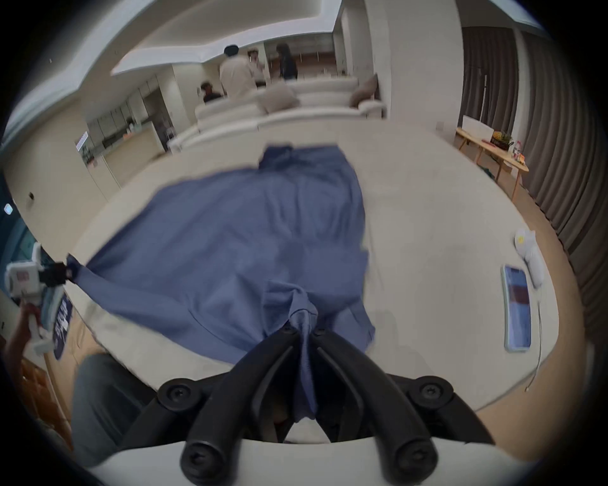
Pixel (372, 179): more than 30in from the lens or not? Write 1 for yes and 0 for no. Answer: 0
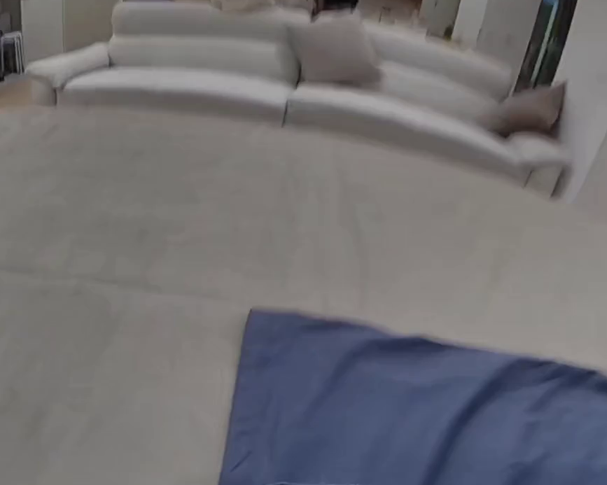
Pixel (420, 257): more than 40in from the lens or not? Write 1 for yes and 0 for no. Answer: 0
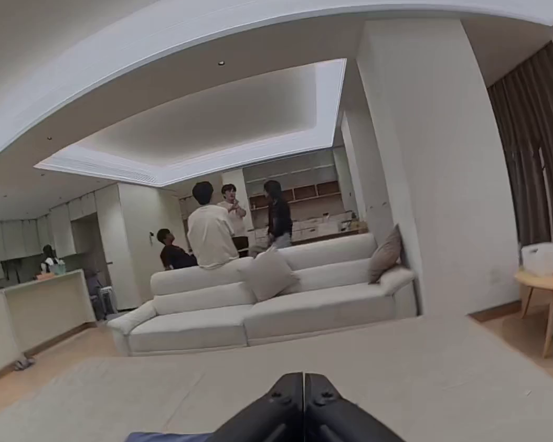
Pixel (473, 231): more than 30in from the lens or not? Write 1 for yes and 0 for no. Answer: 1
